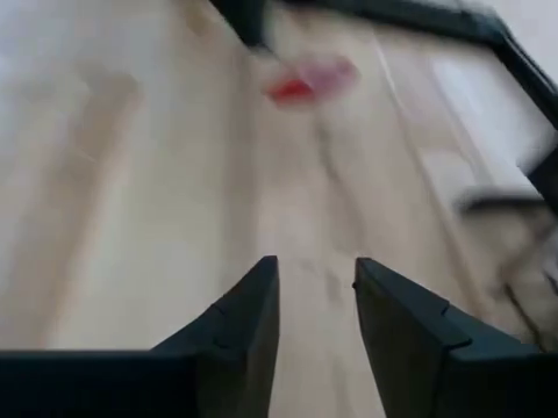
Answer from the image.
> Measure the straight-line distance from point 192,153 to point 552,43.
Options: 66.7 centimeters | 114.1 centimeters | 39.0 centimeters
66.7 centimeters
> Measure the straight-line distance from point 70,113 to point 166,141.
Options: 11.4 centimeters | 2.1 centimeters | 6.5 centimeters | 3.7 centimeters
6.5 centimeters
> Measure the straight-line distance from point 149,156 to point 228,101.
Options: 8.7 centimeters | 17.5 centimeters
8.7 centimeters
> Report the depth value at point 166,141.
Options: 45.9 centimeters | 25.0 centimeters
25.0 centimeters
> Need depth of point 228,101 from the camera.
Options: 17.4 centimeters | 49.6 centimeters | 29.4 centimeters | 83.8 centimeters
29.4 centimeters
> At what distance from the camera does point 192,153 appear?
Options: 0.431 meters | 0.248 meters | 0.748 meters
0.248 meters
